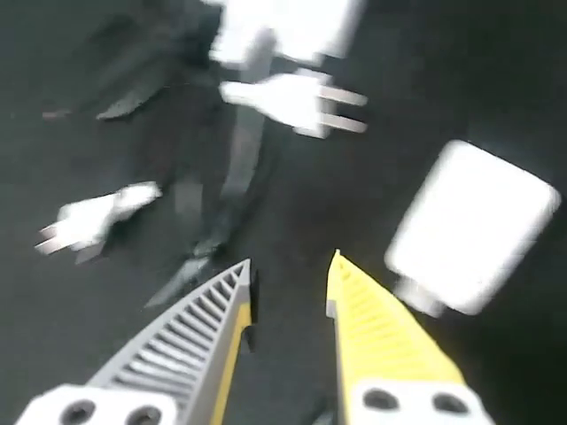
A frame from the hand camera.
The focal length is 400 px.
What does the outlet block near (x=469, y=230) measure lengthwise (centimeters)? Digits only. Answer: 6.3
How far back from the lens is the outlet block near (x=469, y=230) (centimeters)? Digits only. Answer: 14.9
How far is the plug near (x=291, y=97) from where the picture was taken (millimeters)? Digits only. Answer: 180
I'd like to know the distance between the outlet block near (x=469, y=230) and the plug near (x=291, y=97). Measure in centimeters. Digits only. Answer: 9.3
